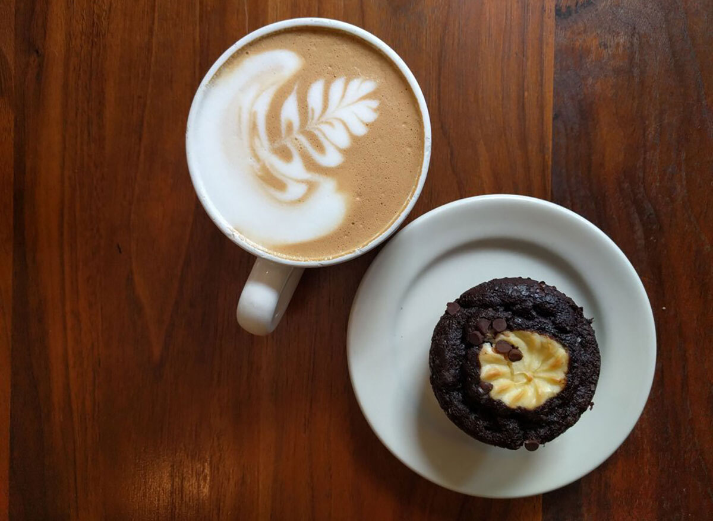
lens-to-white ceramic plate distance (inches): 14.4
the coffee cup depth (inches): 12.5
the coffee cup near (306,152) to the white ceramic plate near (460,267) straight line (inches): 3.8
